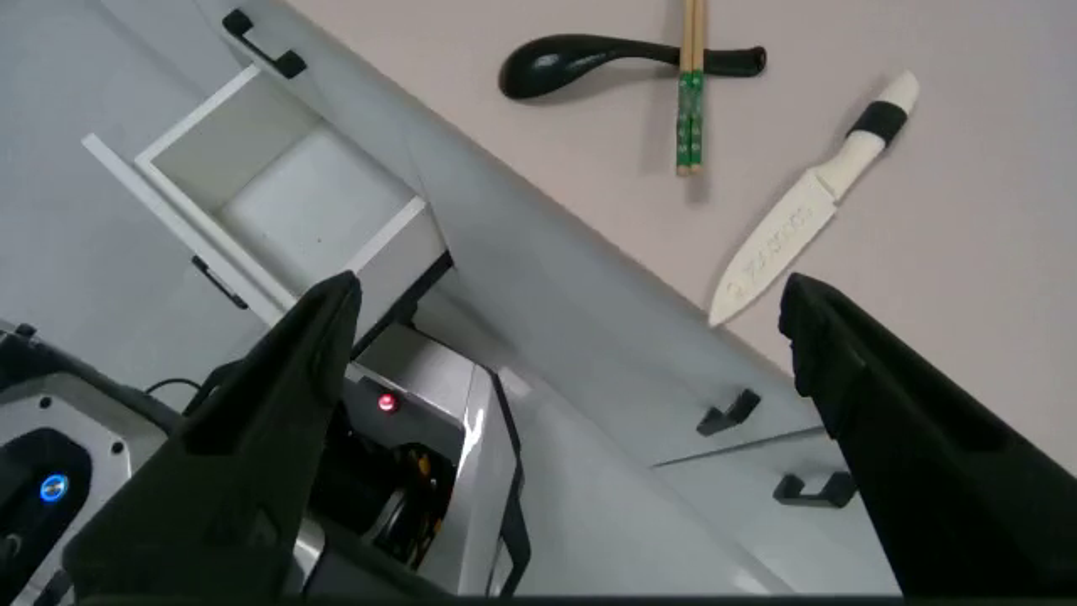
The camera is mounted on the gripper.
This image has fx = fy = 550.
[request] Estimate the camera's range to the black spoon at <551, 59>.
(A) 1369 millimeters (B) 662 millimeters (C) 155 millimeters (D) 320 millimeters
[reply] D
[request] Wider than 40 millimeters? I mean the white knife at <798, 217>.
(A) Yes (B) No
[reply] B
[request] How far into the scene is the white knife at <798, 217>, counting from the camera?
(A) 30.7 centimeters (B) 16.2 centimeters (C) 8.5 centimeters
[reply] A
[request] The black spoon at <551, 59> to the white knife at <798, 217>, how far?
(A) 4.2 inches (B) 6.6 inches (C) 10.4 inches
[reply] B
